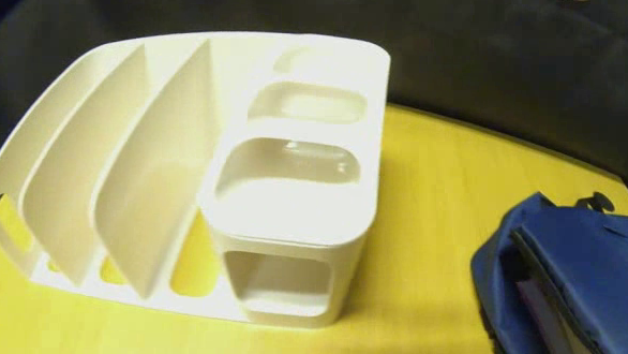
### Camera-to-pixel (625, 91) range?
40.9 cm

### What's the z-distance of pixel (398, 98) from the camera?
57.0 cm

### Work out how far pixel (398, 98) is from pixel (484, 160).
19.1 cm

### What's the range from the camera to pixel (484, 160)?
51.6 cm

### What's the distance between pixel (320, 10) and pixel (529, 151)?
47.7 cm

